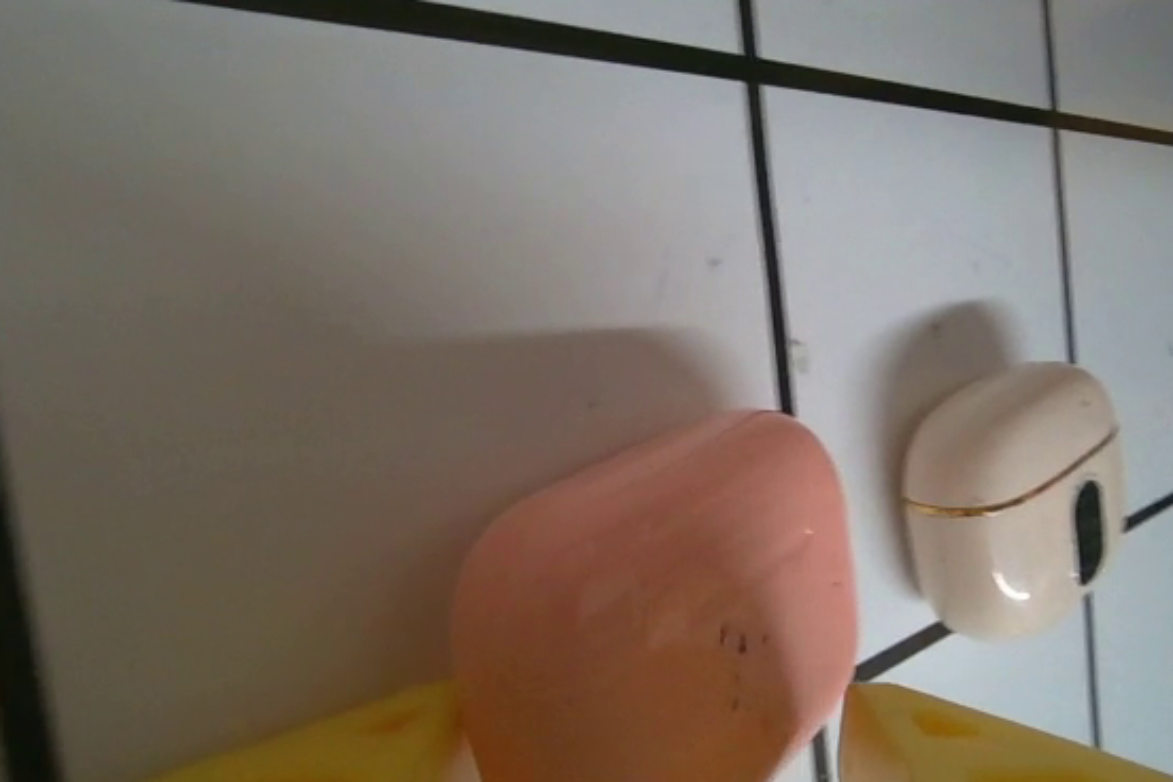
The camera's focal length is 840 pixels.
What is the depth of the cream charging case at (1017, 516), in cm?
14.7
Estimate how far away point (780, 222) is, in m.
0.132
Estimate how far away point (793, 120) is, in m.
0.134
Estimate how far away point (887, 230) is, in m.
0.150
